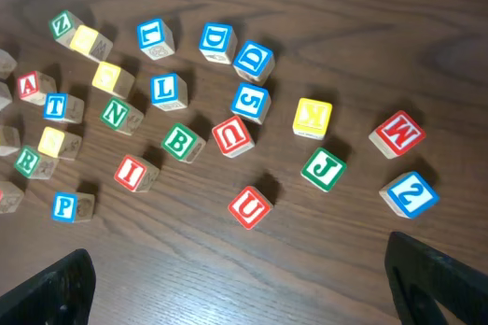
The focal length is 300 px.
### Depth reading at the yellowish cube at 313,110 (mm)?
279

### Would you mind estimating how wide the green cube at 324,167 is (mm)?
29

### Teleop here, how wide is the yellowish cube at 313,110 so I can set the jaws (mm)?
29

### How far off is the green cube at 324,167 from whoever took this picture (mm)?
271

